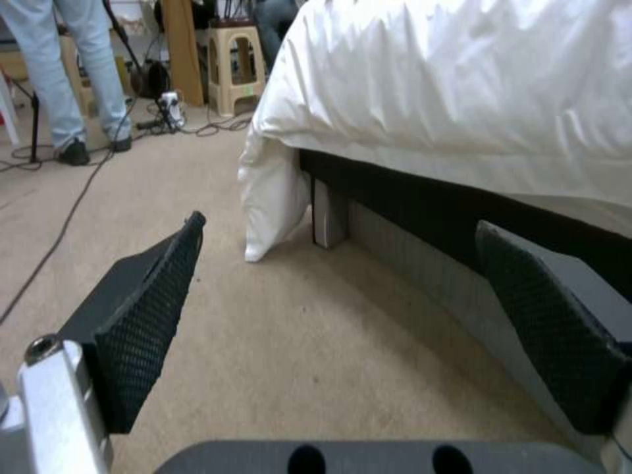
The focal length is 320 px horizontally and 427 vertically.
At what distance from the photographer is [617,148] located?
1.066 ft

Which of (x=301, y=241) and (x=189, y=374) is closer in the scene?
(x=189, y=374)

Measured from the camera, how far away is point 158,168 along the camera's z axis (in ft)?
4.928

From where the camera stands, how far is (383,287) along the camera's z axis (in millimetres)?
835

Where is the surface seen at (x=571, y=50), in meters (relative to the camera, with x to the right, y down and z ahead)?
(0.271, -0.152, 0.343)

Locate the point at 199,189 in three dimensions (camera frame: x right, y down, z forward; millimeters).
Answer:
(-495, -150, 1316)

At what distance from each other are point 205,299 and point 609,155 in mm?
796

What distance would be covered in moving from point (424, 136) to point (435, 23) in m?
0.121

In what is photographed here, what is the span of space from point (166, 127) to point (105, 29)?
20.13 inches

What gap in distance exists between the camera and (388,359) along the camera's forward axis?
661mm

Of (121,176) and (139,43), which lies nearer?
(121,176)

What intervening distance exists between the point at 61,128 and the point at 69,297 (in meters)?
0.973

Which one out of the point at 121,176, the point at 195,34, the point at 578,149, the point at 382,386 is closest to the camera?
the point at 578,149

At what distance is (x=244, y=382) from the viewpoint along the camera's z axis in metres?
0.635

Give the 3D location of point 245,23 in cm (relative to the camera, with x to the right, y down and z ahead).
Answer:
(-46.1, -100.8, 199.2)

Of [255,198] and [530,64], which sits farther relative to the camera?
[255,198]

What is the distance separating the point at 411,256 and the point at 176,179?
1.066m

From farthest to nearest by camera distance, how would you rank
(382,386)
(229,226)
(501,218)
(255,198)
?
(229,226), (255,198), (382,386), (501,218)

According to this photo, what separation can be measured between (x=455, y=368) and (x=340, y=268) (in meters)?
0.361

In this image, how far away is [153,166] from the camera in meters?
1.532

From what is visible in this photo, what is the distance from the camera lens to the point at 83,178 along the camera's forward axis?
145.1cm

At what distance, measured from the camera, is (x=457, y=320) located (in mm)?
731

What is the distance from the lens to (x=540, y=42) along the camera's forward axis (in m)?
0.363
